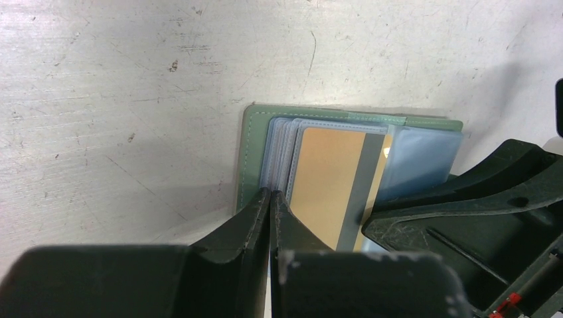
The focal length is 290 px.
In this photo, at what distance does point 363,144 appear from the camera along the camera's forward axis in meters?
0.158

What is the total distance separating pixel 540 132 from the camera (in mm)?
290

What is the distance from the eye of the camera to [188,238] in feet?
0.489

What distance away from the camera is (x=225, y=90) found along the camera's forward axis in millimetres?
127

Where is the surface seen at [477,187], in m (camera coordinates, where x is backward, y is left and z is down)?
(-0.176, -0.122, 0.016)

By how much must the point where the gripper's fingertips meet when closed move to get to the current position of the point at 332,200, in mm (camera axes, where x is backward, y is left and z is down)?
(-15, -35, 5)

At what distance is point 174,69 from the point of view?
0.114m

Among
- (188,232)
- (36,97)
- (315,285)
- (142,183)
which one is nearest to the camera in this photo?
(315,285)

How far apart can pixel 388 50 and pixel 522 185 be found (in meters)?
0.106

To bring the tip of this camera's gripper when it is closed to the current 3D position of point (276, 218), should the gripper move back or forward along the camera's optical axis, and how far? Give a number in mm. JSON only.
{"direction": "back", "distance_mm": 50}

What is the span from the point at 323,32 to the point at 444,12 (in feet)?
0.281

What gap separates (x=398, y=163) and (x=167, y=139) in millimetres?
139

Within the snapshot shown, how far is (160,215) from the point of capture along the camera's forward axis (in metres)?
0.137

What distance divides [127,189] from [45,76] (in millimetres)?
52

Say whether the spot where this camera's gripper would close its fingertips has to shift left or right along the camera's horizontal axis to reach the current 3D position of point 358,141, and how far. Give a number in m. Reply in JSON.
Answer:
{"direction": "right", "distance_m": 0.048}

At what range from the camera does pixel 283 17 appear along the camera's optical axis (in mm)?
125

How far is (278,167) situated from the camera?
148 mm

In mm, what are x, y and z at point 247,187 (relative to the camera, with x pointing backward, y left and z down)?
(-151, 17, 13)

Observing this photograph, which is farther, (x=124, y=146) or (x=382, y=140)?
(x=382, y=140)

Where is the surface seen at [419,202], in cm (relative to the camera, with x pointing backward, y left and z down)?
(-17.8, -8.7, 2.5)

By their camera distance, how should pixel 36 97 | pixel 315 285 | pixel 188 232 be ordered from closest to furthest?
pixel 315 285
pixel 36 97
pixel 188 232

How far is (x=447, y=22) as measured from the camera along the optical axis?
0.560ft

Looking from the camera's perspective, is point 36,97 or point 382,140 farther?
point 382,140

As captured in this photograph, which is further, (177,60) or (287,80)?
(287,80)

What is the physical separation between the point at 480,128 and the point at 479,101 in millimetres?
28

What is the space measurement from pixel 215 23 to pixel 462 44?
0.533 ft

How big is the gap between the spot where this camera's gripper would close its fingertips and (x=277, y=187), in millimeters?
6
